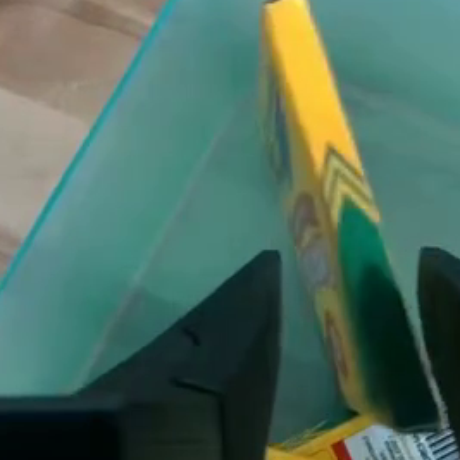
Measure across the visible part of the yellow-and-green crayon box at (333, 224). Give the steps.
Real span ≈ 8.7 cm
Endpoints: (267, 2), (394, 427)
Span in the image = sqrt((394 - 267)^2 + (427 - 2)^2) = 444 px
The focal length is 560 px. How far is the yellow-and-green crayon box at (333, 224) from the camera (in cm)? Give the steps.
Depth = focal length * real span / span in the image = 560 * 8.7 / 444 = 11.0 cm
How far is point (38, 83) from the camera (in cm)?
20.1
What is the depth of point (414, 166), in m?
0.190
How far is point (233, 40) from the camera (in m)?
0.204
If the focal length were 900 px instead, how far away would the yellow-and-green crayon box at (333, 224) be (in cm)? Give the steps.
Depth = focal length * real span / span in the image = 900 * 8.7 / 444 = 17.6 cm
